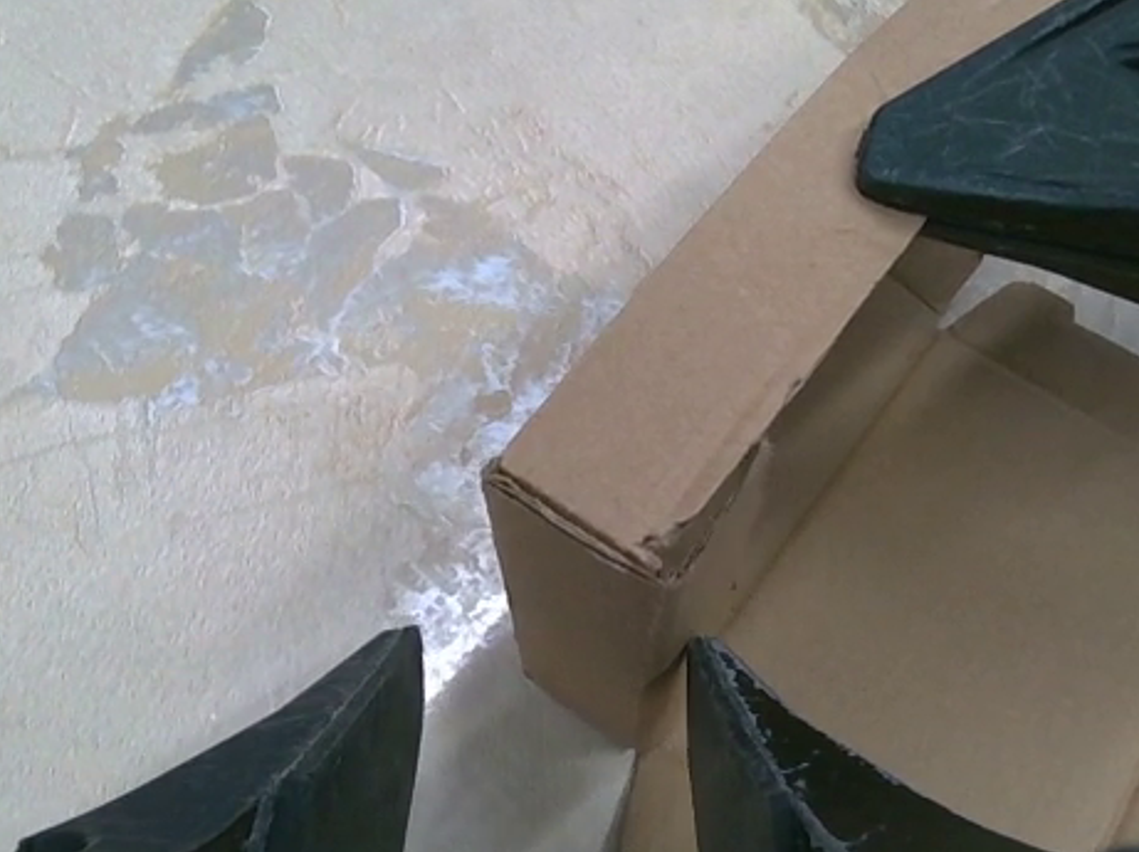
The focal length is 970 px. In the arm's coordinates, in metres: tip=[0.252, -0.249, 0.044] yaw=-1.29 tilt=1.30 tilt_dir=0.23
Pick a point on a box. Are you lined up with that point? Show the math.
Box: at (982, 539)
Spot straight below the gripper: (553, 658)
Error right in the picture ≈ 0.097 m
Error up in the picture ≈ 0.041 m
Picture right, in the arm's axes = (cos(yaw), sin(yaw)) = (cos(-1.29), sin(-1.29)) = (0.277, -0.961)
Picture up, in the arm's axes = (-sin(yaw), cos(yaw)) = (0.961, 0.277)
Move = error right × picture right + error up × picture up = 0.097 × (0.277, -0.961) + 0.041 × (0.961, 0.277) = (0.066, -0.082) m
New position = tip + move = (0.252, -0.249) + (0.066, -0.082) = (0.318, -0.331) m
Distance to move = √(0.066² + (-0.082)²) = 0.105 m
Lined up (within 0.02 m)? 0.105 ≥ 0.02, so no
